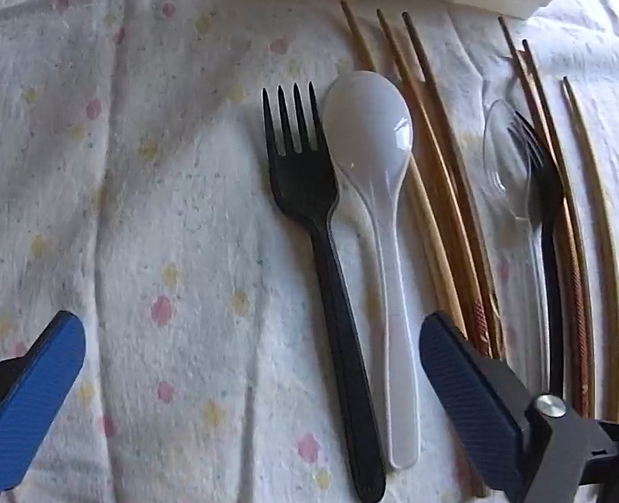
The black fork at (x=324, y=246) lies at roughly 16 cm from the camera.
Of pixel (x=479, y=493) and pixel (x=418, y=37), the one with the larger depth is pixel (x=418, y=37).
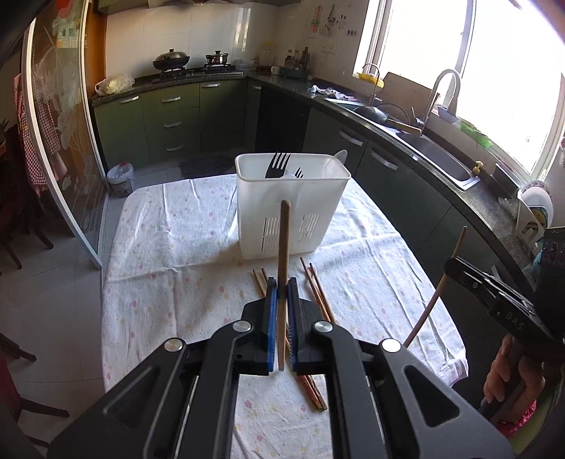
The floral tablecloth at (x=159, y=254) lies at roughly 33 cm from the camera.
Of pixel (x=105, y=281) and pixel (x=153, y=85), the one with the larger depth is pixel (x=153, y=85).
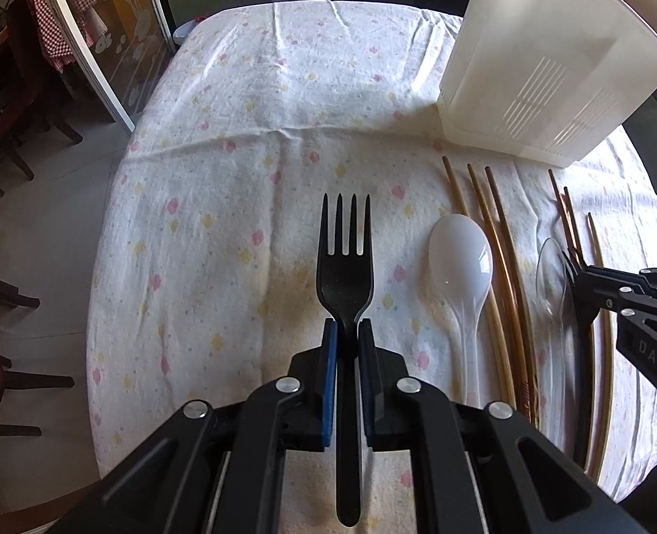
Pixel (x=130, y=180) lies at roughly 18 cm from the camera.
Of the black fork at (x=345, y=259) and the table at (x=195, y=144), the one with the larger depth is the table.
